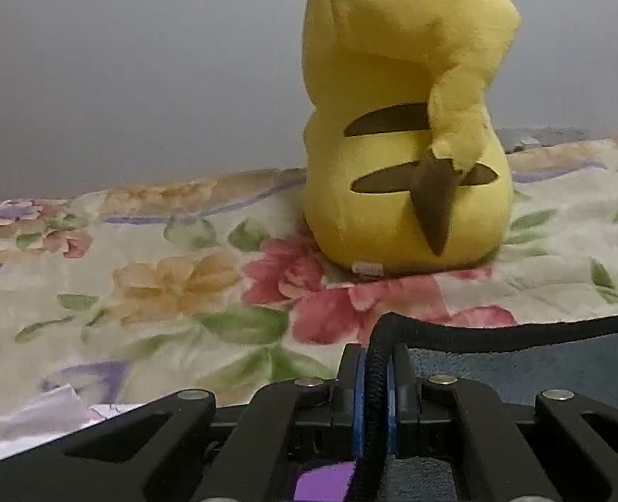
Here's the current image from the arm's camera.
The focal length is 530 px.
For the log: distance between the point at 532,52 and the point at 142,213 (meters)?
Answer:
roughly 1.321 m
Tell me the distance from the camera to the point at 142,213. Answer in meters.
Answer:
Roughly 0.728 m.
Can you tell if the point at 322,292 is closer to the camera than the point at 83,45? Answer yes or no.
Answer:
yes
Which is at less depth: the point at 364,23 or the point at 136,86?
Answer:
The point at 364,23 is closer.
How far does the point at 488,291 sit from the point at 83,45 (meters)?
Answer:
I get 1.348 m.
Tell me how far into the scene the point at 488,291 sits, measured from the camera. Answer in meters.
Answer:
Depth: 0.510 m.
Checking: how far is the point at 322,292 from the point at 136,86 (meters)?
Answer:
Around 1.163 m.
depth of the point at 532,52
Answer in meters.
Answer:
1.471 m or so.
